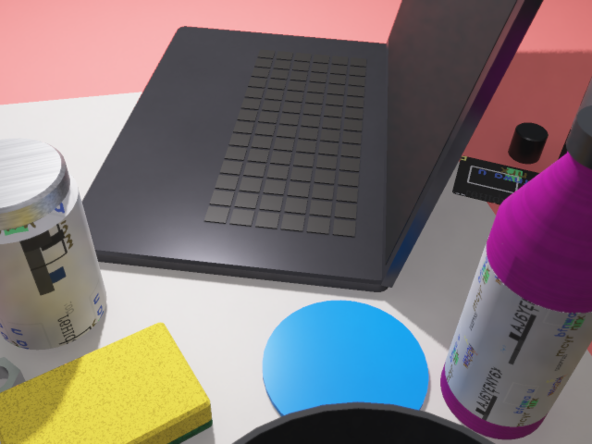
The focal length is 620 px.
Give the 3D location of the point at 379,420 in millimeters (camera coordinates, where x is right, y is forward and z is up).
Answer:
(36, 265, -84)

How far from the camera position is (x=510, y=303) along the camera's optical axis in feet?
0.943

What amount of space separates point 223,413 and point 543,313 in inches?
7.35

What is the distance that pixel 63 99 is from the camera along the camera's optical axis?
1.939ft

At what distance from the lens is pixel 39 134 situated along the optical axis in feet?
1.802

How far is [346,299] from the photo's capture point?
0.425 m

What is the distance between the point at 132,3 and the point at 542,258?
0.635 metres

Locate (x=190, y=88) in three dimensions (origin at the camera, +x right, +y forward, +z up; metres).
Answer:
(-0.100, 0.591, 0.127)

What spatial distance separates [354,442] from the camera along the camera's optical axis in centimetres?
27.8

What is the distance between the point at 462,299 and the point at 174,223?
8.36 inches

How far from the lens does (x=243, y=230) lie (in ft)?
1.486

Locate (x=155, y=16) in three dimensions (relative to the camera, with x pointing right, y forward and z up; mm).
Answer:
(-163, 726, 240)

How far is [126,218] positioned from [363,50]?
332 mm

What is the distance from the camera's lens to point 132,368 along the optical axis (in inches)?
13.79

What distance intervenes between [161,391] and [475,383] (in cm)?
17.0

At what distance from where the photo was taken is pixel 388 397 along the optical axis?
1.203 feet

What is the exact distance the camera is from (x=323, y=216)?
0.467 meters
